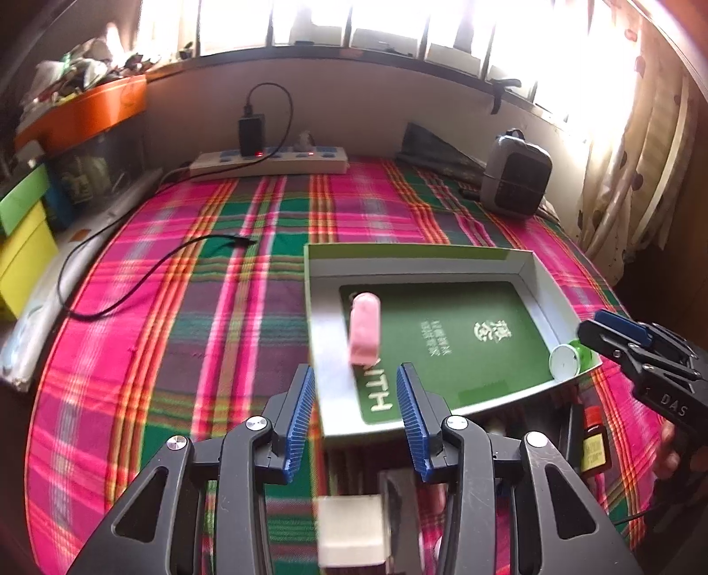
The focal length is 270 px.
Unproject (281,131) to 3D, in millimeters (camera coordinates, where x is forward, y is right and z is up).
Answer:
(419, -132, 312)

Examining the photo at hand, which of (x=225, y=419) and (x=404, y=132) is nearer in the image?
(x=225, y=419)

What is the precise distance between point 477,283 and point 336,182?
248 mm

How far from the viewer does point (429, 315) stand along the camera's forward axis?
8.53 inches

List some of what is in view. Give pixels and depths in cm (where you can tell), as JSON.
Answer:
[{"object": "pink clip", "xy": [365, 330], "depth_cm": 17.1}, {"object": "white block", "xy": [352, 527], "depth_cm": 9.8}, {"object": "charger", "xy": [252, 136], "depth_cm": 34.5}, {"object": "spool", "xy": [569, 358], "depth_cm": 17.0}, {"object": "loose black cable", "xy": [136, 287]}, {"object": "small bottle", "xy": [593, 438]}]

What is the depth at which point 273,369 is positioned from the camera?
17.1 centimetres

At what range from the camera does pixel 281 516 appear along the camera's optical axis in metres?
0.110

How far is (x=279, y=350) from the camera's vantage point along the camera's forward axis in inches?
7.15

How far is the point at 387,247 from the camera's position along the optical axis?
22.2cm

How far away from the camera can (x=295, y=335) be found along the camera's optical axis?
7.54 inches

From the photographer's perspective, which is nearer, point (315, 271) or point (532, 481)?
point (532, 481)

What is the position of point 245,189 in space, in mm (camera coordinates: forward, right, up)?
(340, -152, 157)

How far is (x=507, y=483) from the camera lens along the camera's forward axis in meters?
0.062

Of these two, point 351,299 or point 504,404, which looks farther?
point 351,299

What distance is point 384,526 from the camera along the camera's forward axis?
0.106 m

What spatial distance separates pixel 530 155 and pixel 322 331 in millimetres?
391

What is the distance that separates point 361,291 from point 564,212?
0.680 metres

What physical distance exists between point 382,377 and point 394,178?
13.85 inches
